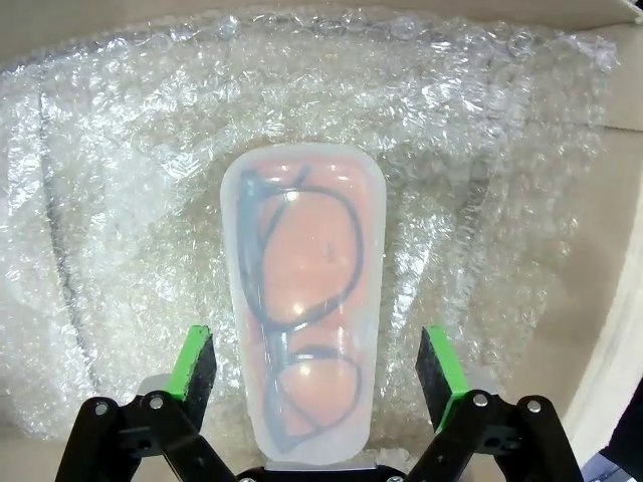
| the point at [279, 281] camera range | 142 mm |
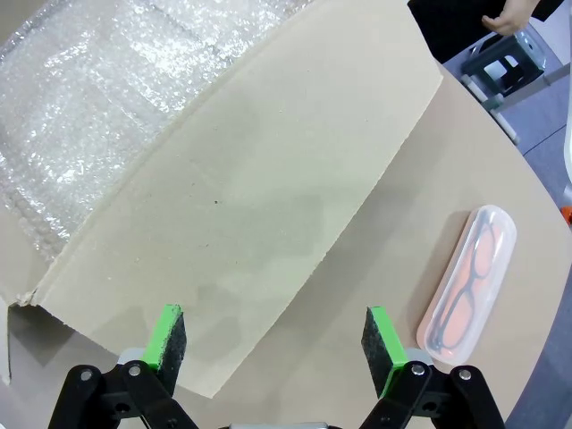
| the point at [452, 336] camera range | 274 mm |
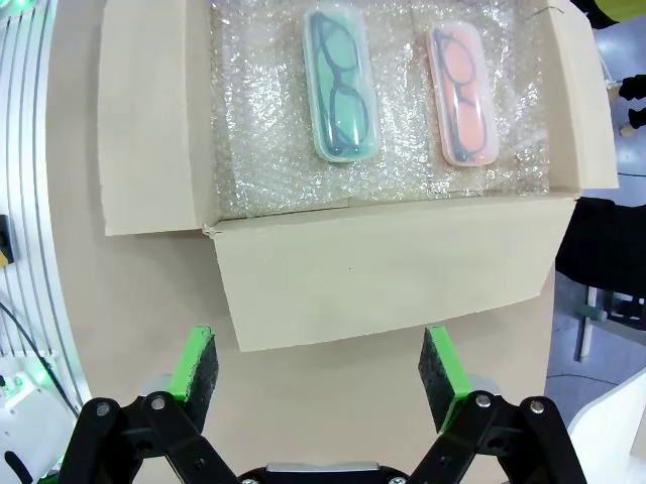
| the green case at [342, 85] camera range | 309 mm |
